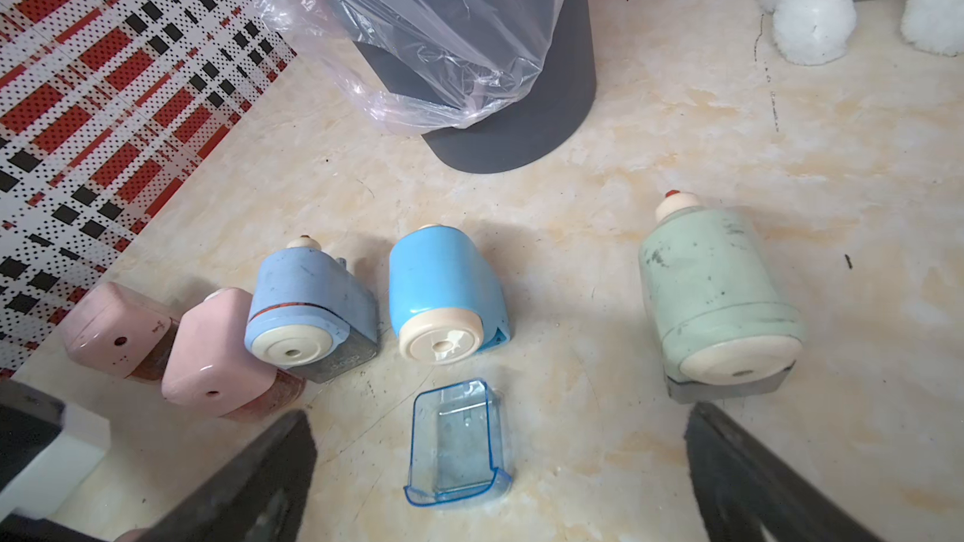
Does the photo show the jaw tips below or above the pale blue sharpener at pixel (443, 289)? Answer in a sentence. The jaw tips appear below the pale blue sharpener at pixel (443, 289) in the photo.
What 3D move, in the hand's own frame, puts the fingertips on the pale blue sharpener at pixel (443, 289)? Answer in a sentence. The gripper should go 1.2 inches to the left, 1.8 inches down and 4.7 inches forward.
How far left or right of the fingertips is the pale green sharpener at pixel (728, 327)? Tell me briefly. Roughly 3.6 inches to the right.
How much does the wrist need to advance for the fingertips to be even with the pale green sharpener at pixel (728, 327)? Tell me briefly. Close to 2.3 inches.
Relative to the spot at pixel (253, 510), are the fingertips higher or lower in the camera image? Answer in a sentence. The fingertips are higher in the camera image.
